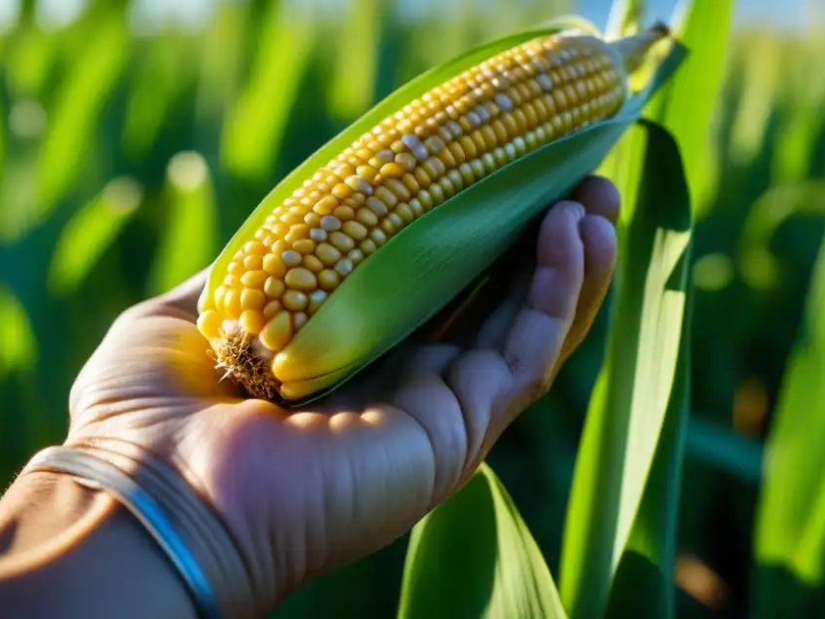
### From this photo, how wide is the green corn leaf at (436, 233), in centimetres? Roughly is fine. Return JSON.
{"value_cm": 6}

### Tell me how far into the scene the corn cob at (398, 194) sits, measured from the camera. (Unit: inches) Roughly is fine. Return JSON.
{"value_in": 16}

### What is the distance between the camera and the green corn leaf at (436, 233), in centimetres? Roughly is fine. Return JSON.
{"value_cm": 40}

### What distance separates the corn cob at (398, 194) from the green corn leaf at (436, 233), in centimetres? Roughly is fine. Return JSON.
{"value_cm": 2}

